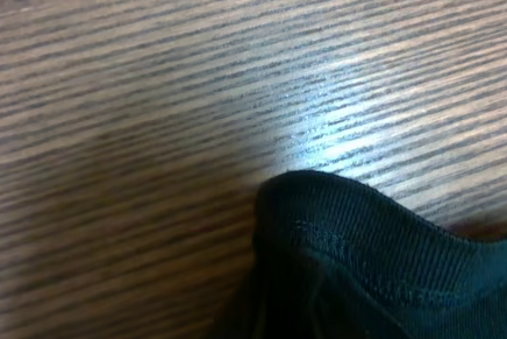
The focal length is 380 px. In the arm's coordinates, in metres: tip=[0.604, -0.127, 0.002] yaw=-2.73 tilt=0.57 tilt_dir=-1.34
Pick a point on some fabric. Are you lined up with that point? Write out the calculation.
Fabric: at (366, 282)
Where the gripper would land: (284, 274)
Offset right in the picture ≈ 0.021 m
Offset up in the picture ≈ -0.002 m
Picture right, in the arm's axes = (cos(yaw), sin(yaw)) = (cos(-2.73), sin(-2.73)) = (-0.916, -0.400)
Picture up, in the arm's axes = (-sin(yaw), cos(yaw)) = (0.400, -0.916)
Move = offset right × picture right + offset up × picture up = 0.021 × (-0.916, -0.400) + (-0.002) × (0.400, -0.916) = (-0.020, -0.007) m
Goal = tip + move = (0.604, -0.127) + (-0.020, -0.007) = (0.584, -0.134) m
Distance to move = √((-0.020)² + (-0.007)²) = 0.021 m
Lined up (within 0.02 m)? 0.021 ≥ 0.02, so no
